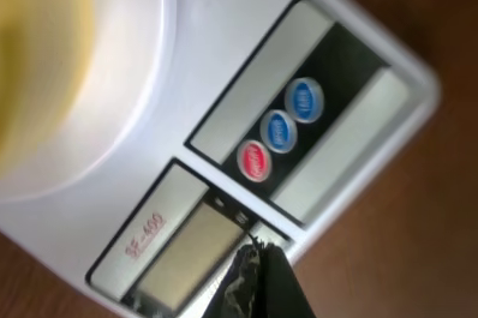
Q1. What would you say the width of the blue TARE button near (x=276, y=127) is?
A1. The estimated width of the blue TARE button near (x=276, y=127) is 1.2cm.

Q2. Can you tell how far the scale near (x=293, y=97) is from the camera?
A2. The distance from the camera to the scale near (x=293, y=97) is 13.6cm.

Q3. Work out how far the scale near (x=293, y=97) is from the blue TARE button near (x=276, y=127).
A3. A string stretched from the scale near (x=293, y=97) to the blue TARE button near (x=276, y=127) would measure 1.2cm.

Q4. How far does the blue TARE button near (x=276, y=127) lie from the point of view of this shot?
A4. The blue TARE button near (x=276, y=127) appears at a camera distance of 13.9cm.

